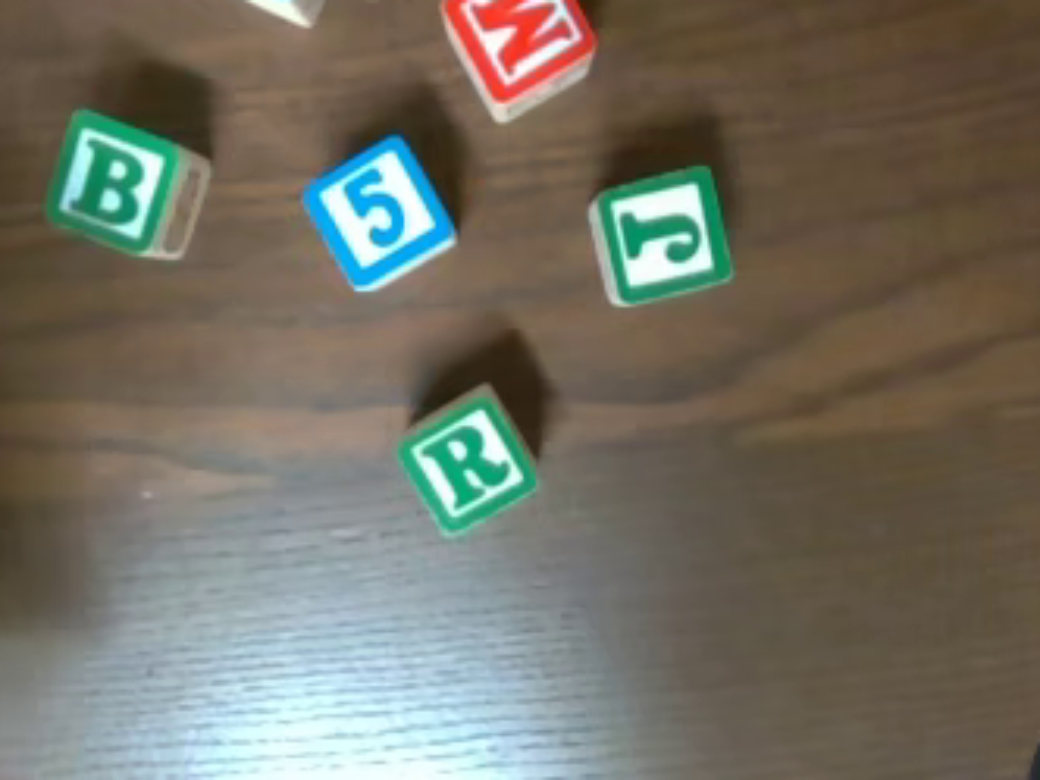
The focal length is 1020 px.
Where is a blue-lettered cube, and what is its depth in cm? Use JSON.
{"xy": [371, 205], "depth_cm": 26.3}
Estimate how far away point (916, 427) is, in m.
0.30
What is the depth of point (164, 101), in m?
0.29
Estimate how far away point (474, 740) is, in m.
0.32
